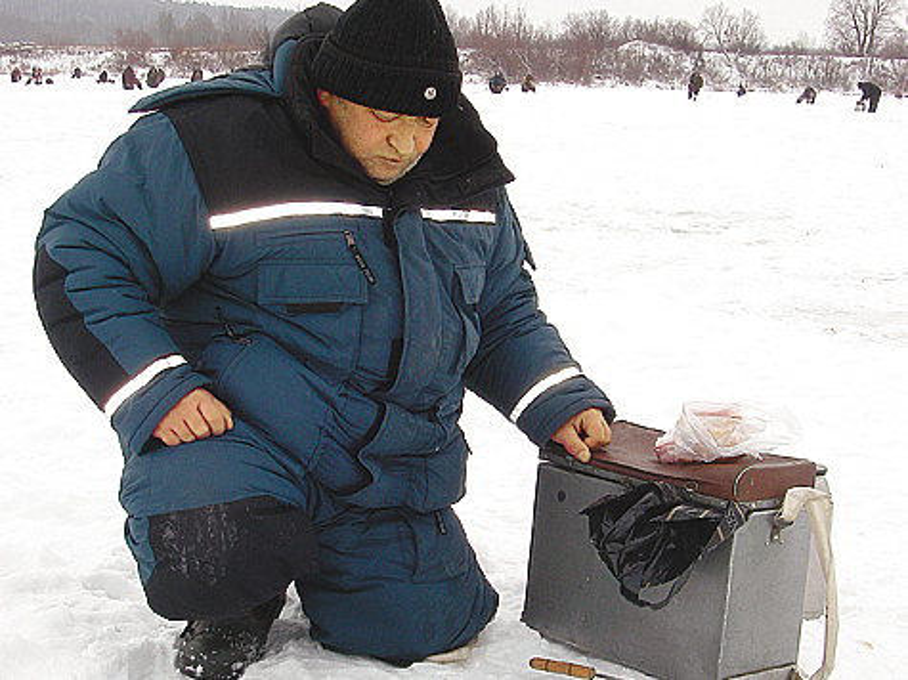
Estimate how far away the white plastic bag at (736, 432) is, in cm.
177.9
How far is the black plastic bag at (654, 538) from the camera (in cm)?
167.4
